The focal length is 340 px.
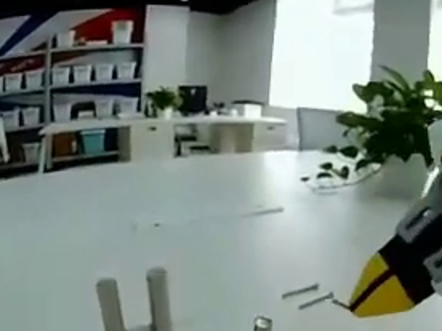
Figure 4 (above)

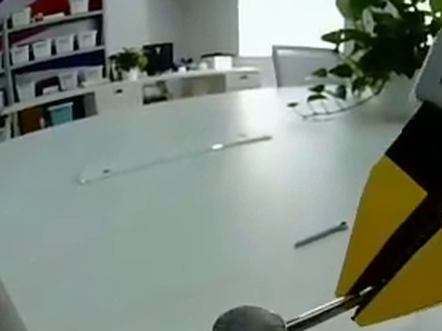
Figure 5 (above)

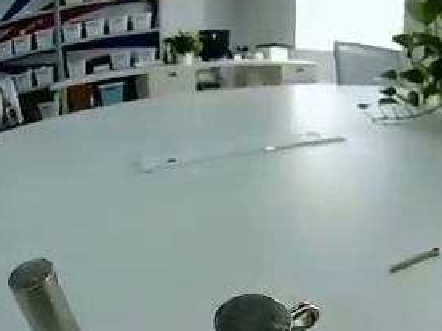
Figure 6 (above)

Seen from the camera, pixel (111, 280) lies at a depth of twenty centimetres.
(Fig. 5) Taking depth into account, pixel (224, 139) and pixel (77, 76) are four hundred sixty centimetres apart.
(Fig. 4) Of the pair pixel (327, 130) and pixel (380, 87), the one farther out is pixel (327, 130).
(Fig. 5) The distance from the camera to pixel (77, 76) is four hundred forty-five centimetres.
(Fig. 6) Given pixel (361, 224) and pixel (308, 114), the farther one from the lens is pixel (308, 114).
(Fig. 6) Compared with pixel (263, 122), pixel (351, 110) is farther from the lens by thirteen centimetres.
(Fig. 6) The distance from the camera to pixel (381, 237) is twenty-three centimetres.
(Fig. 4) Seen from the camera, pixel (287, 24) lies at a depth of four hundred twenty-seven centimetres.
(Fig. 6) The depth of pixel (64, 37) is four hundred twenty-five centimetres.
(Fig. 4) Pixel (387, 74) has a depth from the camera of two hundred seventy-one centimetres.
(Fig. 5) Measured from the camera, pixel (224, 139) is fifty-three centimetres away.
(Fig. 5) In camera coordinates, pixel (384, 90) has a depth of seventy-two centimetres.
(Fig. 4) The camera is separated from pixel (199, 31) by five hundred sixty-four centimetres.
